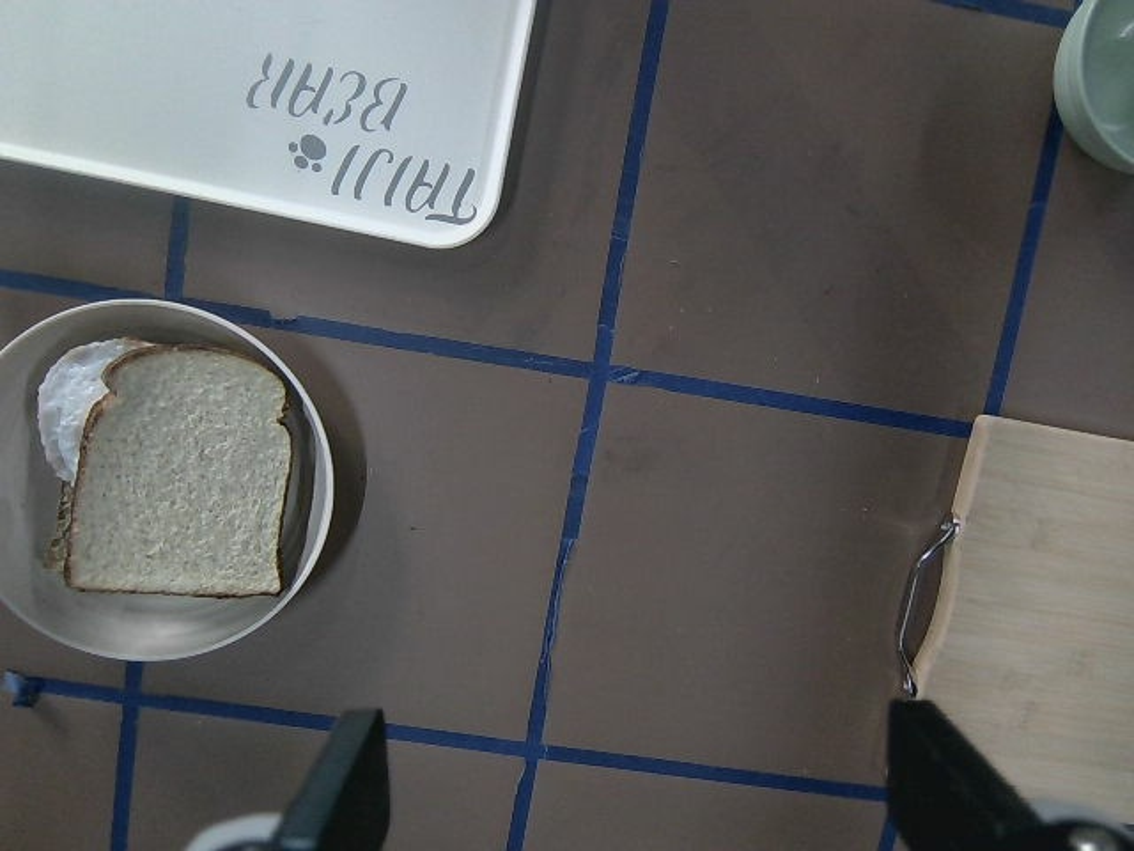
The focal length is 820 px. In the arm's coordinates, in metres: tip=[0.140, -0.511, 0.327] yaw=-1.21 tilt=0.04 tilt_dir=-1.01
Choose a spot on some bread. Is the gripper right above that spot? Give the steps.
Bread: at (179, 495)
Going straight down, the gripper lands at: (572, 477)
Offset right in the image ≈ -0.216 m
Offset up in the image ≈ -0.001 m
Image right, in the arm's axes = (cos(yaw), sin(yaw)) = (cos(-1.21), sin(-1.21)) = (0.353, -0.936)
Image up, in the arm's axes = (-sin(yaw), cos(yaw)) = (0.936, 0.353)
Move = offset right × image right + offset up × image up = -0.216 × (0.353, -0.936) + (-0.001) × (0.936, 0.353) = (-0.077, 0.202) m
New position = tip + move = (0.140, -0.511) + (-0.077, 0.202) = (0.063, -0.309) m
Length of the move = √((-0.077)² + 0.202²) = 0.216 m
Lined up (within 0.02 m)? 0.216 ≥ 0.02, so no
